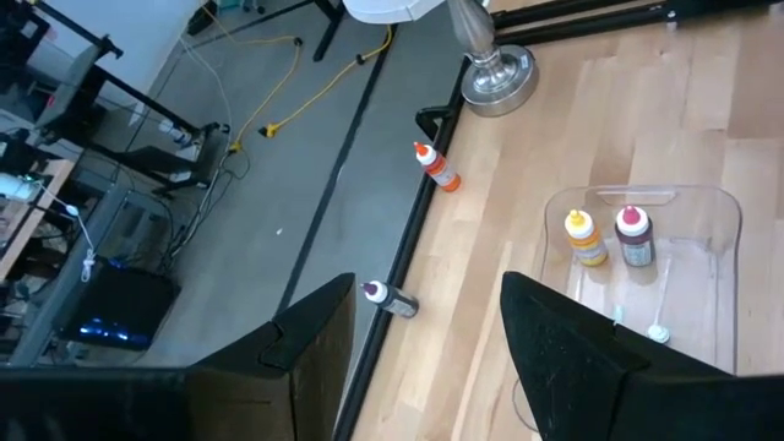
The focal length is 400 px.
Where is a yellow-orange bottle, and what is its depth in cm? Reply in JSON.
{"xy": [586, 240], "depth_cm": 43.0}
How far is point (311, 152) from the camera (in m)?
2.58
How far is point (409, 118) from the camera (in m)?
2.19
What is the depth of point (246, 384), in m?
0.04
